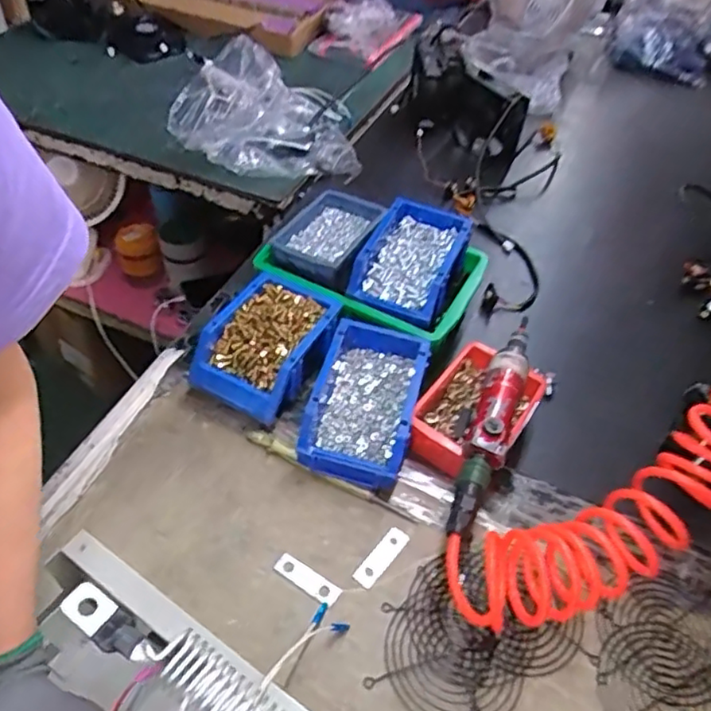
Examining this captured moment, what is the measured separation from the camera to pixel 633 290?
88.9 centimetres

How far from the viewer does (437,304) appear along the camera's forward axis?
68.8cm

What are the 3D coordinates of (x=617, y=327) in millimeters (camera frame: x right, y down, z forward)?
(374, -40, 879)

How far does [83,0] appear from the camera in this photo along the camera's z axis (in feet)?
3.90

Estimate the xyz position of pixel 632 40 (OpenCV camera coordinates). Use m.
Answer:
(0.622, -0.706, 1.381)

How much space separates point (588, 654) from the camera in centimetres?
52.4

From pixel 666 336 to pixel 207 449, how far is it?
0.63m

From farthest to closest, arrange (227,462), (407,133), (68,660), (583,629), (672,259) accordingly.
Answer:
(407,133), (672,259), (227,462), (583,629), (68,660)

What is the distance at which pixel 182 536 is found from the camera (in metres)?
0.57

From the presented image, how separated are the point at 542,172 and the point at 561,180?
0.04 meters

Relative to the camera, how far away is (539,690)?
504mm

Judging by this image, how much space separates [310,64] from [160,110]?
1.149 ft

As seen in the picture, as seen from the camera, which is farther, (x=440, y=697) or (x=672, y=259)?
(x=672, y=259)

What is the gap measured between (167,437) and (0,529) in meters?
0.23

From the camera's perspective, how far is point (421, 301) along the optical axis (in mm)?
687

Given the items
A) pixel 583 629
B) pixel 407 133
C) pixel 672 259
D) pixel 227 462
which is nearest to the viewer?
pixel 583 629

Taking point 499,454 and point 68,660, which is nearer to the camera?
point 68,660

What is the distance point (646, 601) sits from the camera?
0.56 m

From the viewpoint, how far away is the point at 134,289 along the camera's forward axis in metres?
1.32

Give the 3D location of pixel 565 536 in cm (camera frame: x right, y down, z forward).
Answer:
(18.0, 15.5, 52.9)

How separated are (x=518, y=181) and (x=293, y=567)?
74.6 cm

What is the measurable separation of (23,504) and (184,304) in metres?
0.84

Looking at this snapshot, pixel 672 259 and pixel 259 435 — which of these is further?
pixel 672 259
